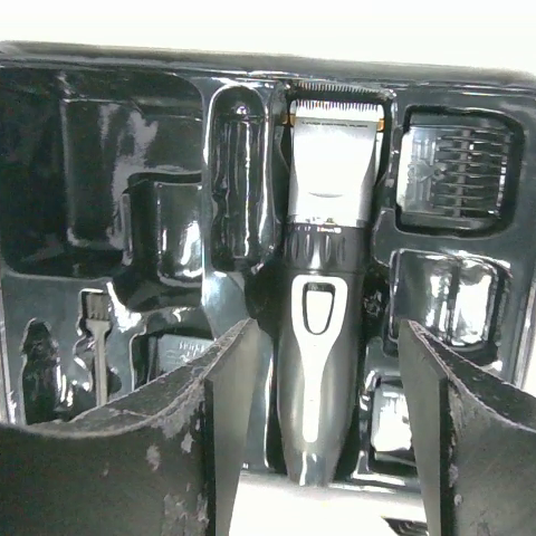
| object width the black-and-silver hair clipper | 3.4 centimeters |
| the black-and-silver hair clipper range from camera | 19.4 centimeters |
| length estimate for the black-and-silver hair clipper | 17.7 centimeters |
